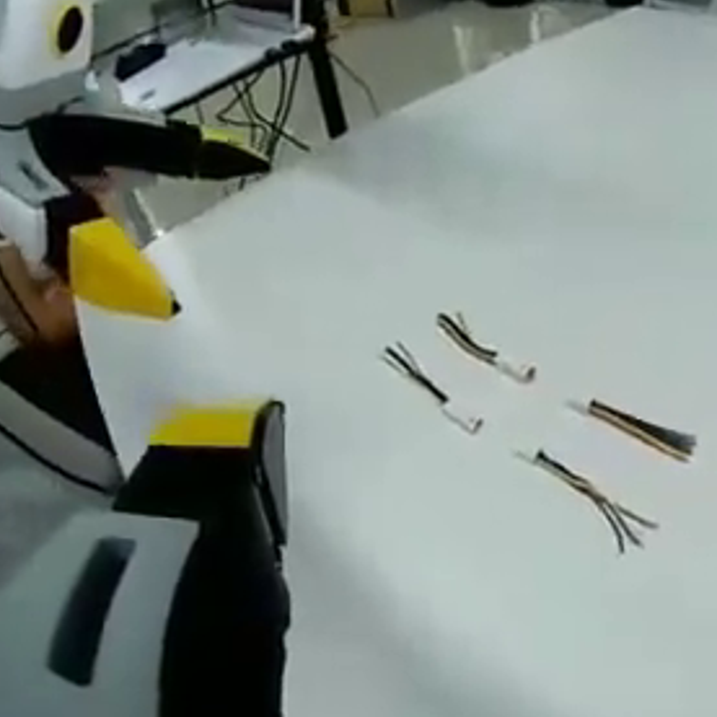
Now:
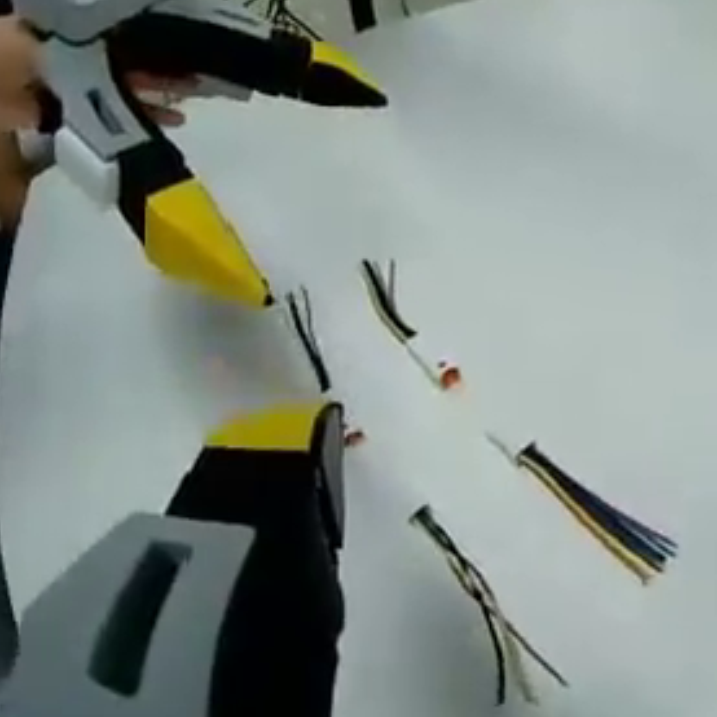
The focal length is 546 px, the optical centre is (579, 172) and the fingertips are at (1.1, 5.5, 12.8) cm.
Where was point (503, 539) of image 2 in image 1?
[595, 458]
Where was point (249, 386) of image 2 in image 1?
[383, 416]
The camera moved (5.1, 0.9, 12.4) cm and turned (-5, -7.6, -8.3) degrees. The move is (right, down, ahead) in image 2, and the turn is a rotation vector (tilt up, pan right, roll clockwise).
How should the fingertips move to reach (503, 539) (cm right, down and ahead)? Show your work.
Same point in image 1: (595, 458)
Lens distortion: too large to triangulate
Depth by eye ~ 15.5 cm
Right of the camera ~ -2.6 cm
Down from the camera ~ 12.6 cm
Offset = (right, down, depth) - fingertips = (-2.6, 12.6, 15.5) - (1.1, 5.5, 12.8) = (-3.7, 7.1, 2.7) cm
If I closed now, would that point be between the fingertips? no
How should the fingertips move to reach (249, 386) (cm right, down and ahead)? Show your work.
Same point in image 1: (383, 416)
Lens distortion: too large to triangulate
Depth by eye ~ 20.1 cm
Right of the camera ~ -15.0 cm
Down from the camera ~ 9.7 cm
Offset = (right, down, depth) - fingertips = (-15.0, 9.7, 20.1) - (1.1, 5.5, 12.8) = (-16.1, 4.2, 7.3) cm
If I closed now, would that point be between the fingertips? no
